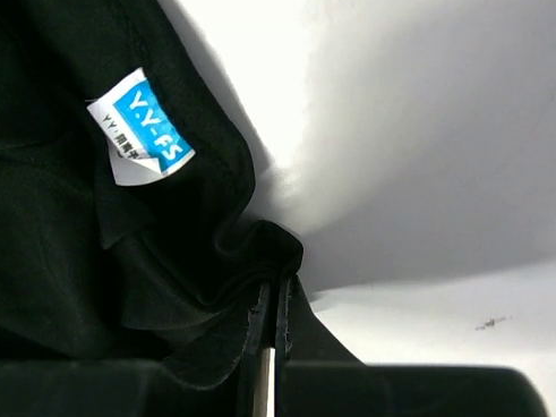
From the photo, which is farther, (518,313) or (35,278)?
(35,278)

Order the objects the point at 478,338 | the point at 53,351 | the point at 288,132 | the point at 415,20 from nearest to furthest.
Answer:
the point at 415,20, the point at 288,132, the point at 478,338, the point at 53,351

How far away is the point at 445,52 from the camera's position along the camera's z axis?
0.090 metres

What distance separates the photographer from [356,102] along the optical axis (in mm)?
101

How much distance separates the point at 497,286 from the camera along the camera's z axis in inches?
4.93

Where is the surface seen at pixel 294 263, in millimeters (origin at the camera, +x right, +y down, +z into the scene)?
(5, 17, 134)

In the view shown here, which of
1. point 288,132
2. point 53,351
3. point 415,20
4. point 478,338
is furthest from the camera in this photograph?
point 53,351

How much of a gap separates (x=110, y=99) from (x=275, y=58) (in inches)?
1.63

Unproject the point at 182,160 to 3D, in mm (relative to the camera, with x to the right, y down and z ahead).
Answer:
(-24, -12, 116)

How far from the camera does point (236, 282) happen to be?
13.9 cm

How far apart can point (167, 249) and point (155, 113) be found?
44 mm

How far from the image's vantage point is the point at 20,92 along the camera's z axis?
0.113 meters

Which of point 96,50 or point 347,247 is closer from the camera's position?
point 96,50

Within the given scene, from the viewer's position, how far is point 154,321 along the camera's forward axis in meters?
0.150

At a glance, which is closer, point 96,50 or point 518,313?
point 96,50

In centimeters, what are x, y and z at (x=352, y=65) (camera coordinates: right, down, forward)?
(1.6, -3.1, 9.6)

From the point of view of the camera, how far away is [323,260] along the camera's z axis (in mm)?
136

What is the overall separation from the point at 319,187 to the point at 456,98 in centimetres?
4.1

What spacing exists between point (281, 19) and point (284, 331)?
0.214ft

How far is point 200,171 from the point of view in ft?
0.389

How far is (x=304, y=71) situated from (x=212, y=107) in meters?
0.024

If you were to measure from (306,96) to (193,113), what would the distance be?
28mm

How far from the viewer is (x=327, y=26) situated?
0.304ft
